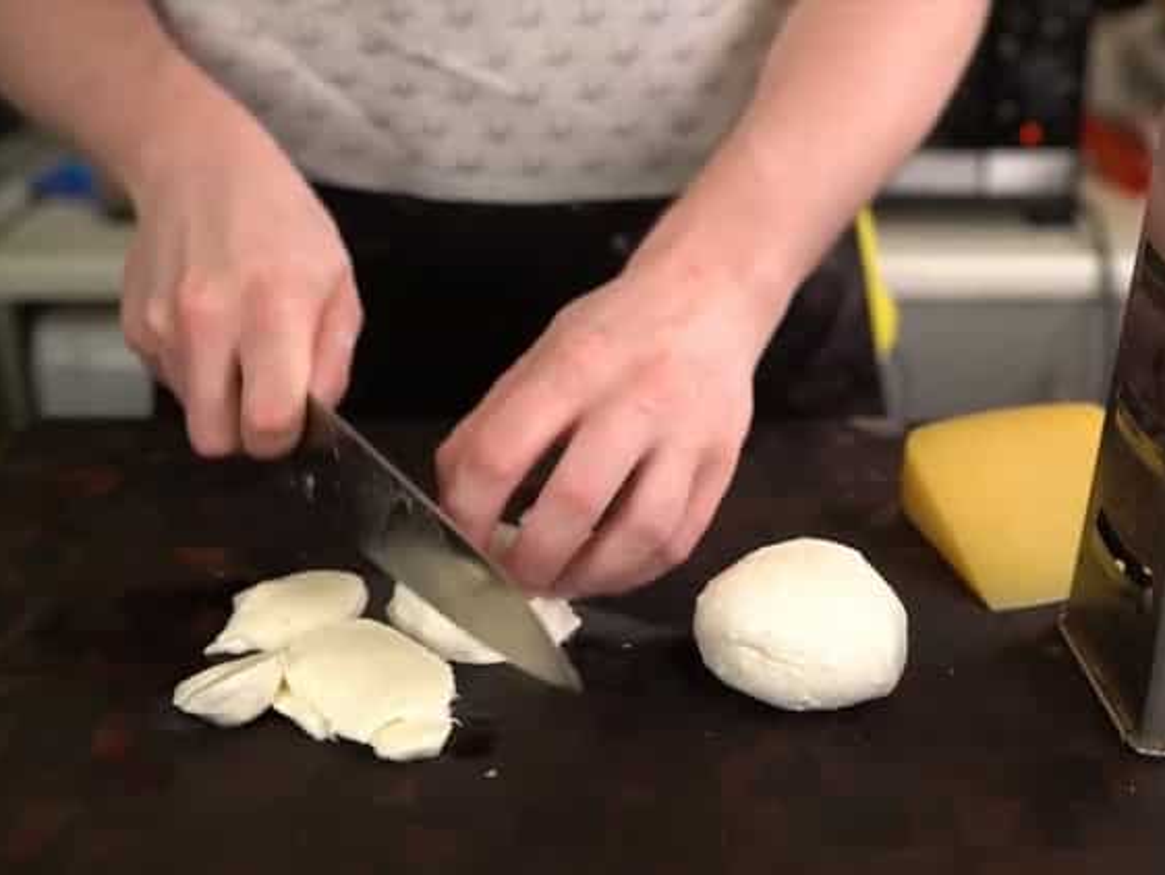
Edge to edge, the hard cheese block located at (1006, 496) spans 8.5 centimeters.
Tip to tip, the mozzarella slice located at (459, 637) measures about 7.3 centimeters.
The z-distance from the camera to the mozzarella slice located at (459, 637) is 93.2 centimeters.
